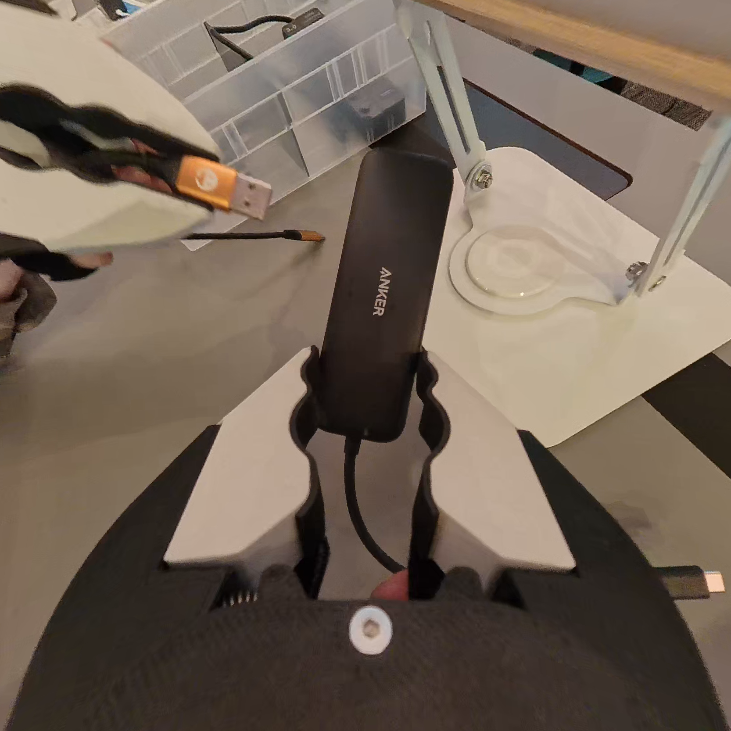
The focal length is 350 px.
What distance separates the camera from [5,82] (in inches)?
4.64

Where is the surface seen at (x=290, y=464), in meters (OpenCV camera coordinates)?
(-0.017, 0.023, 0.080)

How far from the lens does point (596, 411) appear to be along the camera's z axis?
19.4 centimetres

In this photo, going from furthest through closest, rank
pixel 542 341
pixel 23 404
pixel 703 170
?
pixel 23 404
pixel 542 341
pixel 703 170

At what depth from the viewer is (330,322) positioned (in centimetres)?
14.8

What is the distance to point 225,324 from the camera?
0.962 feet

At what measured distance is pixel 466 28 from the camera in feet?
1.37

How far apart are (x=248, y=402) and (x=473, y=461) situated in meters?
0.06

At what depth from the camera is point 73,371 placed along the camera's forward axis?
30.7 cm

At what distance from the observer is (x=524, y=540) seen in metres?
0.06

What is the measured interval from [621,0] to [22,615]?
385 mm

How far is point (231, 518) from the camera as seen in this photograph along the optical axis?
6.7 cm

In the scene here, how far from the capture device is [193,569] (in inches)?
2.32

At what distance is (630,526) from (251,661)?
0.20 metres

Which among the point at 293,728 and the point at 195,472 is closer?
the point at 293,728

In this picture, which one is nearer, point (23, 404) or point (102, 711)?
point (102, 711)

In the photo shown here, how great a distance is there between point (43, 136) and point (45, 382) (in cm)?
24.4

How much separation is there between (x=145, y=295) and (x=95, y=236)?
235 mm

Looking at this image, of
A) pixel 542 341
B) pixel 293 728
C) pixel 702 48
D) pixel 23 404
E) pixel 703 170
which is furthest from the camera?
pixel 23 404

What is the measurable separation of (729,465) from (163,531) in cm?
24.5

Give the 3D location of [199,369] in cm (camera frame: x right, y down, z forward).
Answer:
(-12.8, 0.5, 27.7)

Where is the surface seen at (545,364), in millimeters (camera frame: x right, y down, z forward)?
(109, 1, 213)

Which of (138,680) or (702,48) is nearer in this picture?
(138,680)
